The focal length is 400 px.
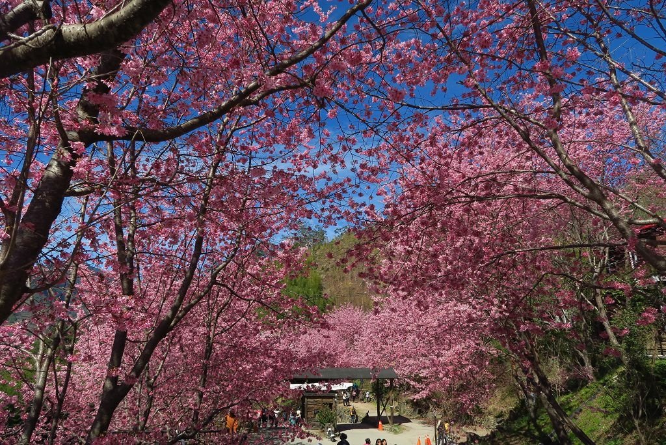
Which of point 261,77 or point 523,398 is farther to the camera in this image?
point 523,398

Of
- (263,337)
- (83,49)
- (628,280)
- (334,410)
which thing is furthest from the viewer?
(334,410)

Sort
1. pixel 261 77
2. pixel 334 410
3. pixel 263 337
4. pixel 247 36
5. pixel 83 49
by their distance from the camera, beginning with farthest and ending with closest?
pixel 334 410, pixel 263 337, pixel 247 36, pixel 261 77, pixel 83 49

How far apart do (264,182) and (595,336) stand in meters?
16.4

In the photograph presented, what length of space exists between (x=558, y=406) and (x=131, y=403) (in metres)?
9.33

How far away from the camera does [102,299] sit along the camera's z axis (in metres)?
4.36

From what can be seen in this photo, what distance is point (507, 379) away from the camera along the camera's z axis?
63.8 ft

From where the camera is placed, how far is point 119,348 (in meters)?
4.64

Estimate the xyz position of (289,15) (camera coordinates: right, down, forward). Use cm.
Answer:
(-51, -238, 458)

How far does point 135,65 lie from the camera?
10.9 feet

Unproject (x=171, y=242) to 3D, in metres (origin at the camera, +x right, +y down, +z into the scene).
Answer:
(-3.03, 0.37, 7.43)

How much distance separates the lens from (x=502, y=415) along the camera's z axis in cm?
1873

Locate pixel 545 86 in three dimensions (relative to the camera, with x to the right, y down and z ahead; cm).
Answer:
(296, -189, 552)

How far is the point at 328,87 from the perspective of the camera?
14.2ft

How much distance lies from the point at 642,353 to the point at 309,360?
877 centimetres

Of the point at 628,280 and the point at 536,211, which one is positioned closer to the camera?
the point at 628,280

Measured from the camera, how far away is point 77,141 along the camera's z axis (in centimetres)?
294

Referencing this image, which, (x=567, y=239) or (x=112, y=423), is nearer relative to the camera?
(x=112, y=423)

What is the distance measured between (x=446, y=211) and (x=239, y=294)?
503 centimetres

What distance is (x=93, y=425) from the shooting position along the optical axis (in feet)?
13.2

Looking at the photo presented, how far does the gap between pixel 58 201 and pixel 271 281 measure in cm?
719

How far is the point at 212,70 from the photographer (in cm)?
429

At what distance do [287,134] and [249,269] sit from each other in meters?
4.98
